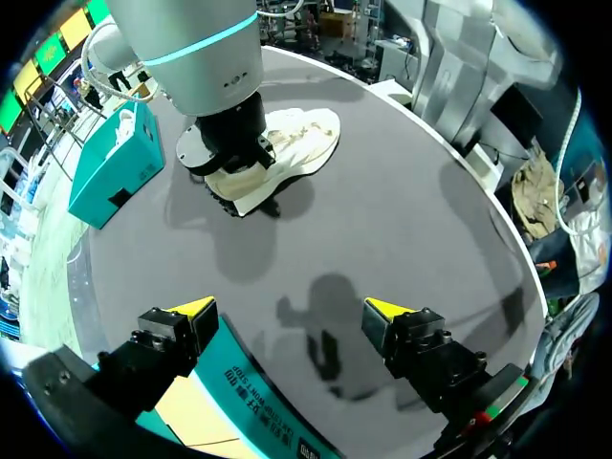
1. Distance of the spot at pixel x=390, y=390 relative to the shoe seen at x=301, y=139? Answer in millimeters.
~449mm.
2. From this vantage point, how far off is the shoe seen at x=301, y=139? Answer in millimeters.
~320mm.
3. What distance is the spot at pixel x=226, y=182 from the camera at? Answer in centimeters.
~28.4cm.
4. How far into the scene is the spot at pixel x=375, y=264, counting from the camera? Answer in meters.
~0.305m.
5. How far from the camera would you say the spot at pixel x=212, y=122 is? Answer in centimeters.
~17.4cm.
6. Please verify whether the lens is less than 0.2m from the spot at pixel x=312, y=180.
No.
